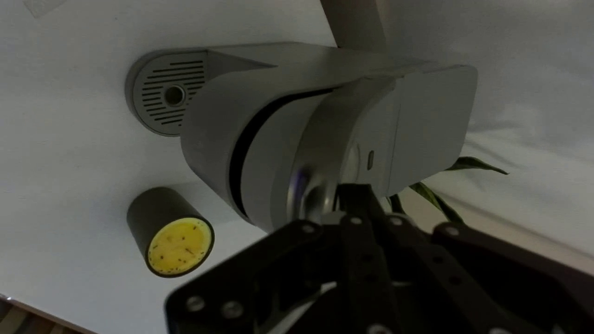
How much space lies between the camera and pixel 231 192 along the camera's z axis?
23.5 cm

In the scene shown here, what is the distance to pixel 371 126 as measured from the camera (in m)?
0.26

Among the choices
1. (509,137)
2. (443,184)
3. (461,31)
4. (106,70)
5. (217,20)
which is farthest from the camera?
(443,184)

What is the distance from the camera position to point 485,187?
3.010 ft

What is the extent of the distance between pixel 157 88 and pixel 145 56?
0.04 meters

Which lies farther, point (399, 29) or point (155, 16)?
point (399, 29)

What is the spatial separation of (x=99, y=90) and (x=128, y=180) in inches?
5.03

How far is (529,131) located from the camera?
0.71m

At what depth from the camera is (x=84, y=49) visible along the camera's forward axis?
391 millimetres

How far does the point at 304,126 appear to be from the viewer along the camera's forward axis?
0.21 m

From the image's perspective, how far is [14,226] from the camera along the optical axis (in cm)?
41.0

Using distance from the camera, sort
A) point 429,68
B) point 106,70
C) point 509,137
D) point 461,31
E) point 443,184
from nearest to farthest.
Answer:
point 429,68
point 106,70
point 461,31
point 509,137
point 443,184

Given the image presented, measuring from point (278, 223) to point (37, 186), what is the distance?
36.3 centimetres

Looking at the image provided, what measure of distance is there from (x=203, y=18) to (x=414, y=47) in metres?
0.50

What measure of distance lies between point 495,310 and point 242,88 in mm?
218

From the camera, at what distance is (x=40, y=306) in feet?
1.52

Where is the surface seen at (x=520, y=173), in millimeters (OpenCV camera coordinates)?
(527, 12, 802)

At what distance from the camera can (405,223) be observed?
12.7 centimetres

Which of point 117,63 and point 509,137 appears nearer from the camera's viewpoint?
point 117,63

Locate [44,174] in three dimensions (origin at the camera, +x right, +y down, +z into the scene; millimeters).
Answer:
(-304, 7, 410)

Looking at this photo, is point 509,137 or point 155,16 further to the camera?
point 509,137

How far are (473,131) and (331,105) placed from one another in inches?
28.28

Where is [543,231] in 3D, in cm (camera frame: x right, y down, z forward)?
(63.5, 16.3, 87.7)
